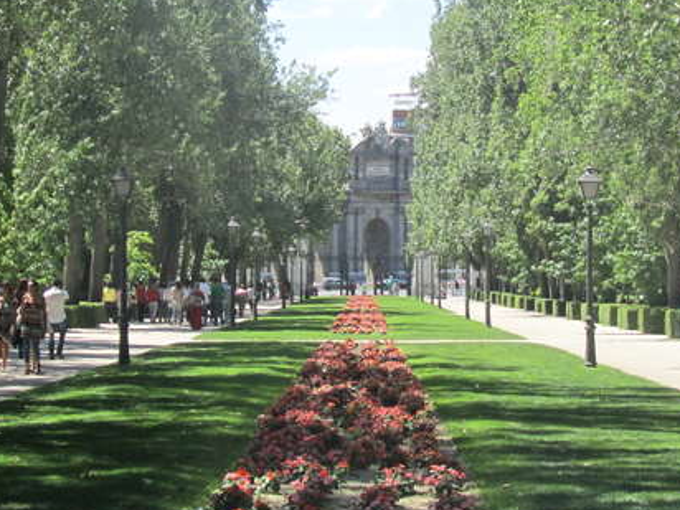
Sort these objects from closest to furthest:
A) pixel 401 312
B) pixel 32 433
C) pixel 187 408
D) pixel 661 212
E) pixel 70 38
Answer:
pixel 32 433
pixel 187 408
pixel 70 38
pixel 661 212
pixel 401 312

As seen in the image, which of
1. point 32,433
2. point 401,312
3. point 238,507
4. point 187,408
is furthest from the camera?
point 401,312

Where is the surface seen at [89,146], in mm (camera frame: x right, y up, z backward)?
(-6425, 2803, -36476)

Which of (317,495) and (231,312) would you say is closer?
(317,495)

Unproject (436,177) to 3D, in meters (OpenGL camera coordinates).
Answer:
(4.68, 3.76, -68.43)

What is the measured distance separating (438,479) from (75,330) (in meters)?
35.0

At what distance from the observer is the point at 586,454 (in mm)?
12923

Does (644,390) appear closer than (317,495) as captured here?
No

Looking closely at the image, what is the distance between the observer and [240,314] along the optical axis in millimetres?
63058

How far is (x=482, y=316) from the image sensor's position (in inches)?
2502

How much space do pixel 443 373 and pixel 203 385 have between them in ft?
15.8

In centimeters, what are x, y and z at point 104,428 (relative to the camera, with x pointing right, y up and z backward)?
(-249, -184, -1512)

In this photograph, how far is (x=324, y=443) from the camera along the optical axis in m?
12.6

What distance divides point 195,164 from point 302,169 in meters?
31.4

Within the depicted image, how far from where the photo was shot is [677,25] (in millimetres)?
24669

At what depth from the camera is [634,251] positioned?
5002 centimetres

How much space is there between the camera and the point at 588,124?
33565mm

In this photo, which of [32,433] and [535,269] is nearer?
[32,433]

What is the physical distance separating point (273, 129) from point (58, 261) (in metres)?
15.4

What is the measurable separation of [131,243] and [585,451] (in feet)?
178

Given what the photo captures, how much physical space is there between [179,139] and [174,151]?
57.9 inches

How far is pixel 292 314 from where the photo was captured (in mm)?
61264

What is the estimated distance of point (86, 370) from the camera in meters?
25.0
